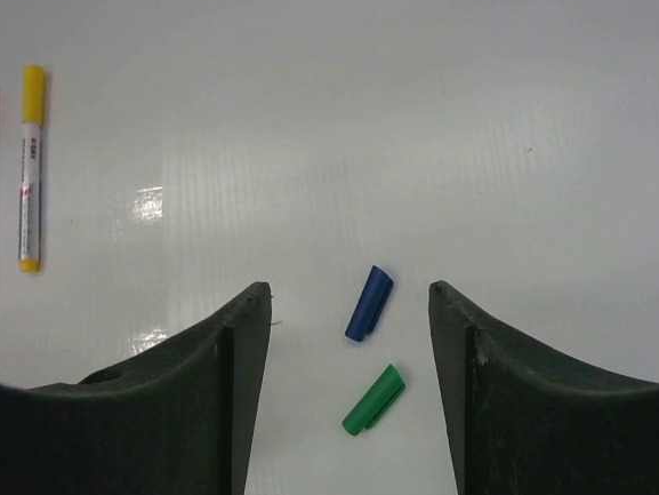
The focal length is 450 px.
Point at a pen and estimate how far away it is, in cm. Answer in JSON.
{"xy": [29, 252], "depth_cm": 28.7}
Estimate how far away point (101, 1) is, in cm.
31.6
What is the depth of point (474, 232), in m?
0.25
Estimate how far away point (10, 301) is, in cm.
29.1
